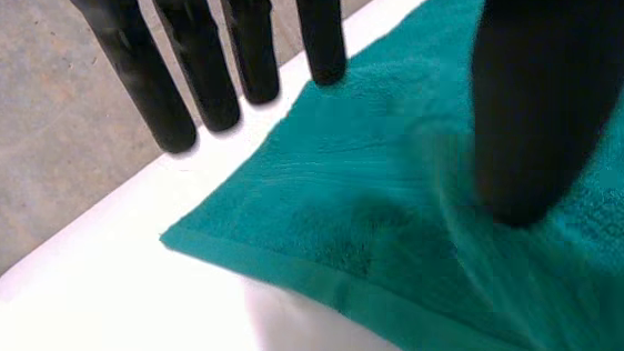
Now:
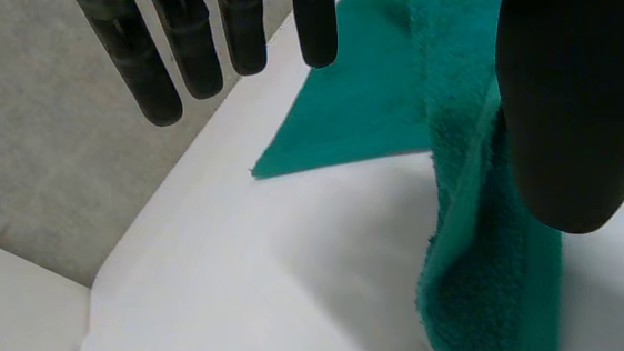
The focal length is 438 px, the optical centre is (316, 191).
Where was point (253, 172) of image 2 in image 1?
[162, 237]
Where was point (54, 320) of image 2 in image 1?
out of view
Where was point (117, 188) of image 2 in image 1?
[49, 193]
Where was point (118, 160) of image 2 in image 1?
[58, 165]
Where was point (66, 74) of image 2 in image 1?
[27, 65]
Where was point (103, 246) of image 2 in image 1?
[15, 250]
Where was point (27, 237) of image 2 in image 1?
out of view
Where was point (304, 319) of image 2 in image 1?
out of view
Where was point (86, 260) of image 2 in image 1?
out of view
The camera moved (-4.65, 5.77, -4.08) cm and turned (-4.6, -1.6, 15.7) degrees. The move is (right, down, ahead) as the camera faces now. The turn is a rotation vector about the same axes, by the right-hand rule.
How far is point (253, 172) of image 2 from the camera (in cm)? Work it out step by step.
Match in image 1: (162, 237)
Lens distortion: small
Without the rotation = (162, 237) rotated by (4.6, 1.6, -15.7) degrees = (190, 239)
Disparity in y = 239 - 172 = 67 px
Pixels from centre = 239 - 191 = 48 px
Depth = (focal length * move down - pixels from centre * move ahead) / disparity = (438 * 5.77 - 48 * (-4.08)) / 67 = (2527.26 - (-195.84)) / 67 = 2723.1 / 67 = 40.6 cm
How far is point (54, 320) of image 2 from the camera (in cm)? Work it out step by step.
Match in image 1: out of view, so can't triangulate
Depth ~ 52.8 cm
